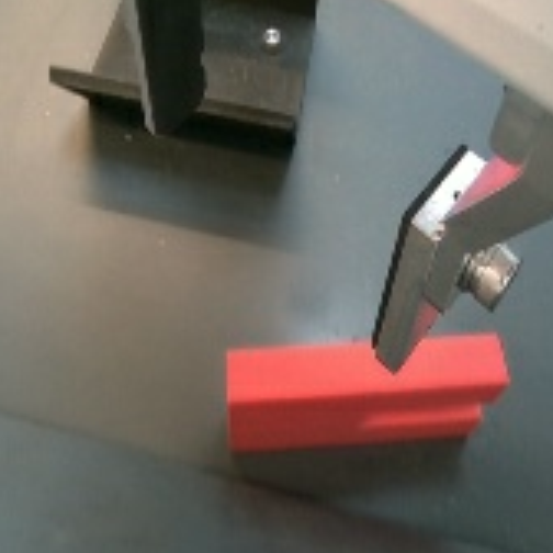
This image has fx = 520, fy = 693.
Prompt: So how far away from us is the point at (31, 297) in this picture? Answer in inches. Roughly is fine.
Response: It's roughly 9 inches from the lens.

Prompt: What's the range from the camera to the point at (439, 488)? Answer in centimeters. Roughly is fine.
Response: I'd say 21 centimeters.

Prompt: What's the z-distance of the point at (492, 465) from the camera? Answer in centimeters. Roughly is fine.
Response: I'd say 21 centimeters.

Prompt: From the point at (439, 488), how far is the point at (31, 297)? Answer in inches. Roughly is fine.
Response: roughly 8 inches

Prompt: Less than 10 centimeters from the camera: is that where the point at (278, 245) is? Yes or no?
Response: no

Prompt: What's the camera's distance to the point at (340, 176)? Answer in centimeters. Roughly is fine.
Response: Close to 27 centimeters.

